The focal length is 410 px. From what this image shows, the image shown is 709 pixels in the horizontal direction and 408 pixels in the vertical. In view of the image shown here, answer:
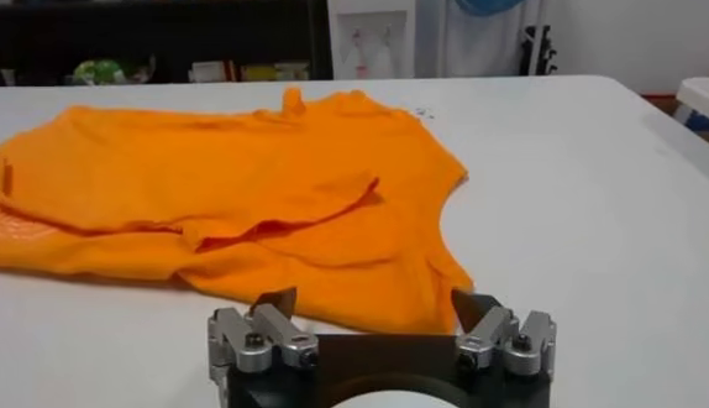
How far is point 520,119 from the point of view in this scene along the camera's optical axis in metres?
0.47

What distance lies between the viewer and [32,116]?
57.9 centimetres

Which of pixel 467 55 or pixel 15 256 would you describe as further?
pixel 467 55

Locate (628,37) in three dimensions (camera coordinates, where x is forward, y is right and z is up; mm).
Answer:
(1668, 1144, 694)

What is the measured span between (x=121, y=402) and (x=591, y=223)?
0.32 meters

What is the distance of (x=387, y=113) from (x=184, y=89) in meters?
0.36

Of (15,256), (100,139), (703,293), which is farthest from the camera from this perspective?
(100,139)

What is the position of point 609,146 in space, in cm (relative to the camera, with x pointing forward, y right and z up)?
(40.4, 25.7, 5.8)

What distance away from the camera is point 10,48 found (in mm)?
1916

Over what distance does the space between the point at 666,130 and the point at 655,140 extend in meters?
0.03

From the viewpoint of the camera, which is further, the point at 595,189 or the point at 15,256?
the point at 595,189

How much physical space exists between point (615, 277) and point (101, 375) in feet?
1.00

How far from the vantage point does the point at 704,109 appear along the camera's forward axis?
389 mm

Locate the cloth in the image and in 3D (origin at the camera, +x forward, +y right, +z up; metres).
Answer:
[431,299], at (0.242, 0.046, -0.057)

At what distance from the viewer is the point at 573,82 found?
57.5cm

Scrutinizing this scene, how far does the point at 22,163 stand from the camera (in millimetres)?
440

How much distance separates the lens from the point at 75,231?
1.046 feet

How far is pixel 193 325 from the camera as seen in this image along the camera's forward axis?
0.24 m
